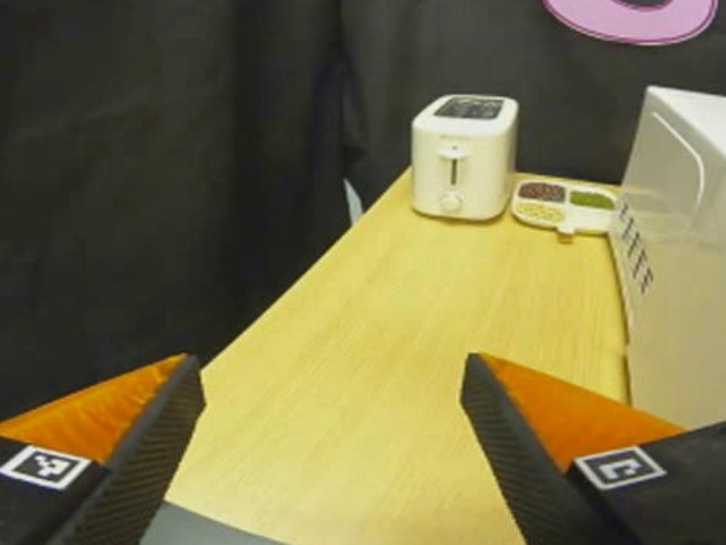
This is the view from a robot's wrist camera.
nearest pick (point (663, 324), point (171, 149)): point (663, 324)
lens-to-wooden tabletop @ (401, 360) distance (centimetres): 42.3
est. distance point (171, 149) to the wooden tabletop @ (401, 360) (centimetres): 35.7
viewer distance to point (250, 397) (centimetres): 37.8
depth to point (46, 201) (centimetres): 41.9
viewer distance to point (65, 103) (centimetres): 39.7
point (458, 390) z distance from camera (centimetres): 39.3
